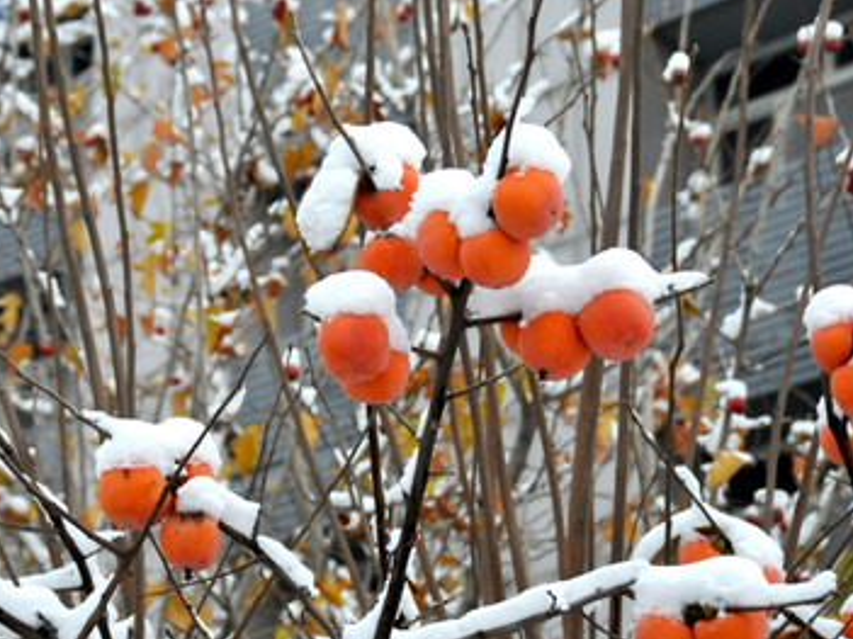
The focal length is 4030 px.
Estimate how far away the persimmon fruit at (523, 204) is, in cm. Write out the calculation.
Edges: (491, 202), (565, 202)
Actual size ~ 6.3 cm
Apparent size = 565 - 491 = 74 px
Depth = focal length * actual size / apparent size = 4030 * 6.3 / 74 = 343.1 cm
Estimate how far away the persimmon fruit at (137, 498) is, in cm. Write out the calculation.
Edges: (97, 502), (169, 502)
Actual size ~ 6.4 cm
Apparent size = 169 - 97 = 72 px
Depth = focal length * actual size / apparent size = 4030 * 6.4 / 72 = 358.2 cm
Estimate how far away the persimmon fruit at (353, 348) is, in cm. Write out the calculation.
Edges: (317, 348), (391, 348)
Actual size ~ 6.4 cm
Apparent size = 391 - 317 = 74 px
Depth = focal length * actual size / apparent size = 4030 * 6.4 / 74 = 348.5 cm
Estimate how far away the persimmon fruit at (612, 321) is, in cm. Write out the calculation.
Edges: (577, 324), (656, 324)
Actual size ~ 6.8 cm
Apparent size = 656 - 577 = 79 px
Depth = focal length * actual size / apparent size = 4030 * 6.8 / 79 = 346.9 cm
